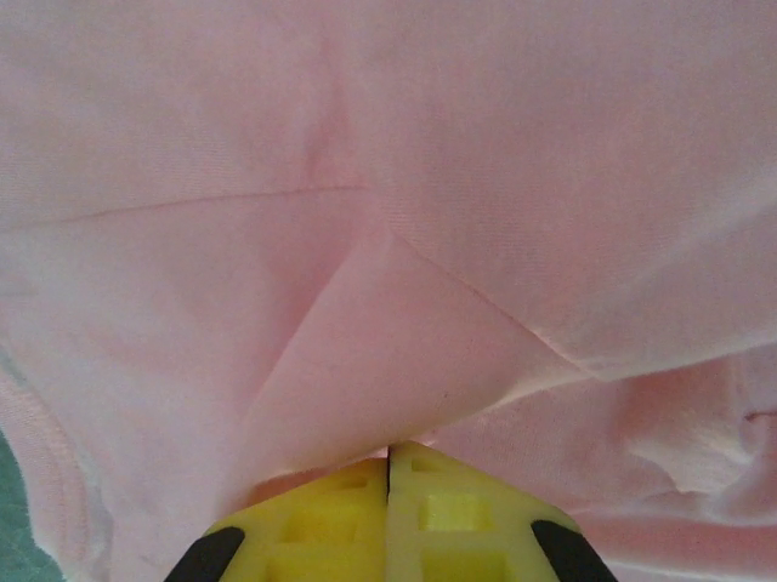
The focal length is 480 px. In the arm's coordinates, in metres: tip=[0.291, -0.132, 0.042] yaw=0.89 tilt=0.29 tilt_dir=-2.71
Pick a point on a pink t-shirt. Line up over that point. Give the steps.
Pink t-shirt: pixel (401, 353)
Spot straight below the gripper: (398, 446)
Gap right in the image ~ 0.001 m
Gap up in the image ~ 0.020 m
Image right, in the arm's axes = (cos(yaw), sin(yaw)) = (cos(0.89), sin(0.89)) = (0.629, 0.777)
Image up, in the arm's axes = (-sin(yaw), cos(yaw)) = (-0.777, 0.629)
Move = gap right * image right + gap up * image up = 0.001 * (0.629, 0.777) + 0.020 * (-0.777, 0.629) = (-0.015, 0.013) m
New position = tip + move = (0.291, -0.132) + (-0.015, 0.013) = (0.276, -0.119) m
Length of the move = sqrt((-0.015)**2 + 0.013**2) = 0.01985 m
Already lined up (within 0.02 m)? 0.01985 < 0.02, so yes
